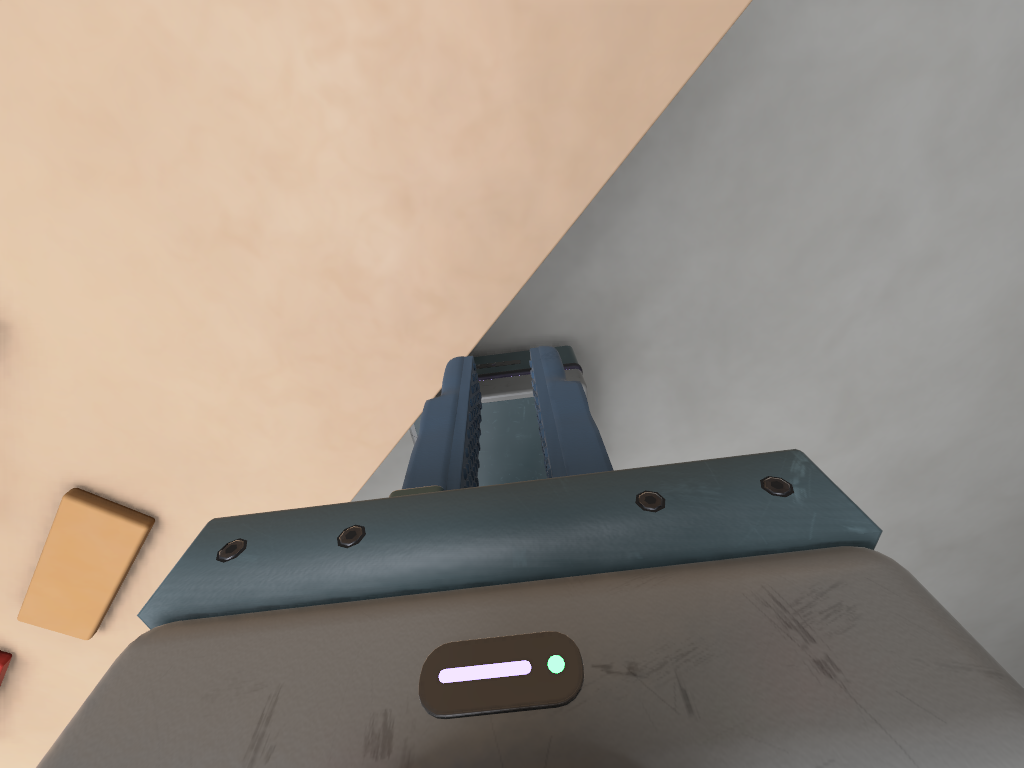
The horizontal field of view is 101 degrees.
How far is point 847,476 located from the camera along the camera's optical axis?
1.464 meters

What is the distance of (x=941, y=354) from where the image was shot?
123.8 centimetres

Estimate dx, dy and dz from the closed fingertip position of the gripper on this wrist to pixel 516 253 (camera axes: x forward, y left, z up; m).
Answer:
(0.125, -0.006, 0.086)

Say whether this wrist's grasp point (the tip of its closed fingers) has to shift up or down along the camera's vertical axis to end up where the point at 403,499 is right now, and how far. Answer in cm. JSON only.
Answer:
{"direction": "down", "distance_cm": 2.5}

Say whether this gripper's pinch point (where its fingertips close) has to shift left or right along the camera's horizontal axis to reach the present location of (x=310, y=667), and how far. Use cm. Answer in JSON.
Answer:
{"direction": "left", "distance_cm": 2.2}

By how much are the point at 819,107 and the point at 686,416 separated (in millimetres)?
820

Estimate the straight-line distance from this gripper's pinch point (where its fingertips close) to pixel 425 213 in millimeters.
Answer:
163

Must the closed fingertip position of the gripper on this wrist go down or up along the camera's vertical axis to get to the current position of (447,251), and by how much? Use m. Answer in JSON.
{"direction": "up", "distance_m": 0.086}

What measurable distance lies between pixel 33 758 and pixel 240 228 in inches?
35.83

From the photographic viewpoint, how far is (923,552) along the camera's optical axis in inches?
66.24

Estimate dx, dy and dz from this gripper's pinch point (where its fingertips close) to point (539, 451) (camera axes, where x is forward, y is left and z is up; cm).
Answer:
(88.0, -7.1, -17.2)

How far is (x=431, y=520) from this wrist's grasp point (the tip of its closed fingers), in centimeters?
9.7

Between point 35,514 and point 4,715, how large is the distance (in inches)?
16.99

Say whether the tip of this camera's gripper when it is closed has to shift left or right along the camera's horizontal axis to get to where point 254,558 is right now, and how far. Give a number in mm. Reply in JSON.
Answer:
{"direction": "left", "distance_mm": 40}

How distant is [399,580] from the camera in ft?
0.204

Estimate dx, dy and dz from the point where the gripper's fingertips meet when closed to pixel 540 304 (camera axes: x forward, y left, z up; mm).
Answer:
(955, -79, 208)

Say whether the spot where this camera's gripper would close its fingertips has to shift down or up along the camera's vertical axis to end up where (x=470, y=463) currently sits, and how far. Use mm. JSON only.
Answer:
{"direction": "down", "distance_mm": 25}

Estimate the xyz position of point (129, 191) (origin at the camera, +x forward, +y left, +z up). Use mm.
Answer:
(262, 238, 120)

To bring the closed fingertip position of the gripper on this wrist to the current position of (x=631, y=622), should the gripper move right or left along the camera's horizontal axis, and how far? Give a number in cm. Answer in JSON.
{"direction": "right", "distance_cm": 1.8}

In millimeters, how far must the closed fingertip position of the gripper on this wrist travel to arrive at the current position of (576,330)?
1021
